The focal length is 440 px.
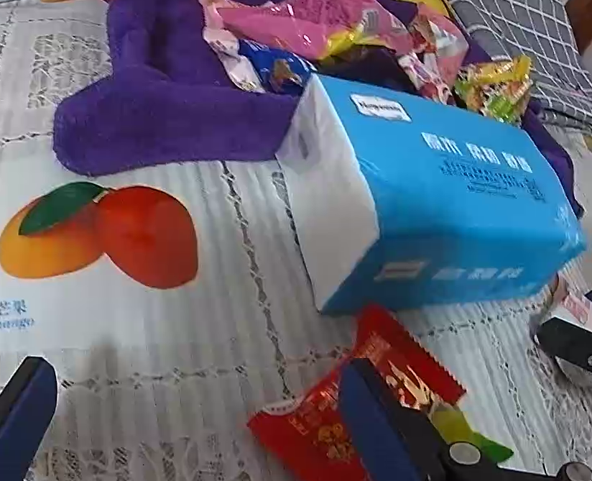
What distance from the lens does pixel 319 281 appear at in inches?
7.18

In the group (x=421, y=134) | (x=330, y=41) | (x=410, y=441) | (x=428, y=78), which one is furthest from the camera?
(x=428, y=78)

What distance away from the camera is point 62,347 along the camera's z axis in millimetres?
133

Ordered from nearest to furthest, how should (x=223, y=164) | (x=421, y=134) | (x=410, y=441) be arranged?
1. (x=410, y=441)
2. (x=421, y=134)
3. (x=223, y=164)

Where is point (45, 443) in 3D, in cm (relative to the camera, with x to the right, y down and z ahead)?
(-7.6, 6.6, 11.3)

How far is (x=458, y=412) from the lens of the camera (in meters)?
0.180

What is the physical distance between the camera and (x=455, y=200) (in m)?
0.165

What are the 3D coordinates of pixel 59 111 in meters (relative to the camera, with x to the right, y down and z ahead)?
(-0.099, -0.057, 0.164)

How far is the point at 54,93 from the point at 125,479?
0.191m

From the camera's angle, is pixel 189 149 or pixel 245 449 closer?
pixel 245 449

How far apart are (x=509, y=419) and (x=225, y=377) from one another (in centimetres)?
14.3

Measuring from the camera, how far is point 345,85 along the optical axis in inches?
7.33

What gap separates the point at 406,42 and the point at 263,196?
0.558ft

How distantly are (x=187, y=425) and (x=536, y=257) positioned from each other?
176mm

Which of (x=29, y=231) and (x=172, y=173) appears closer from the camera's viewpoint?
(x=29, y=231)

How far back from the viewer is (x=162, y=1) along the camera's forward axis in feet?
0.932

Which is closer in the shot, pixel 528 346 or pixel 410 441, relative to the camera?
pixel 410 441

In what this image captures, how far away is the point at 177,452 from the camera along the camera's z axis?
0.425ft

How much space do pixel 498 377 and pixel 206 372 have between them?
0.146 metres

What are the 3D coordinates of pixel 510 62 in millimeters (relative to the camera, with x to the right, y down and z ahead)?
(185, -143, 316)

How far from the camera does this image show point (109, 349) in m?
0.140

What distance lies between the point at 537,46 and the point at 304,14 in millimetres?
434

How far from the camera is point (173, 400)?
140mm
